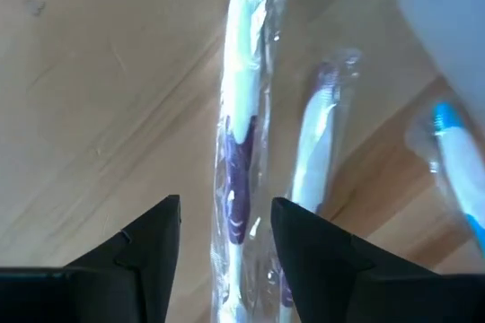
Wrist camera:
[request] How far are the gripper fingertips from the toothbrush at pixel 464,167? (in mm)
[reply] Looks like 113 millimeters.
